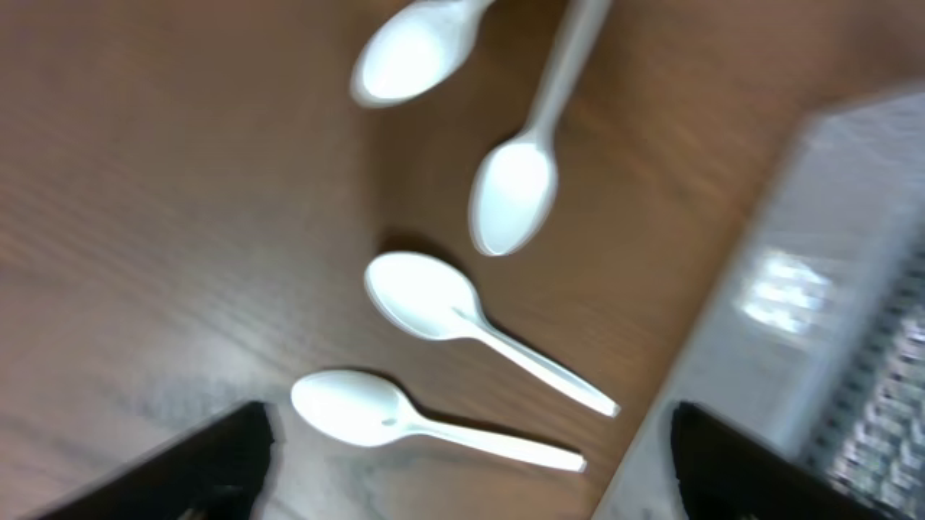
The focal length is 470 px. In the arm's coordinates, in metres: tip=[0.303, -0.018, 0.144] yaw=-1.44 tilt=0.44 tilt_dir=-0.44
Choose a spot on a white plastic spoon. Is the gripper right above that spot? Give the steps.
White plastic spoon: pixel (422, 293)
Where the gripper would land: (393, 302)
Offset right in the picture: about 0.015 m
Offset up in the picture: about 0.004 m
Picture right, in the arm's axes = (cos(yaw), sin(yaw)) = (cos(-1.44), sin(-1.44)) = (0.130, -0.991)
Picture up, in the arm's axes = (-sin(yaw), cos(yaw)) = (0.991, 0.130)
Move = offset right * picture right + offset up * picture up = 0.015 * (0.130, -0.991) + 0.004 * (0.991, 0.130) = (0.006, -0.014) m
Goal = tip + move = (0.303, -0.018) + (0.006, -0.014) = (0.309, -0.032) m
Length of the move = sqrt(0.006^2 + (-0.014)^2) = 0.015 m
Lined up (within 0.02 m)? 0.015 < 0.02, so yes
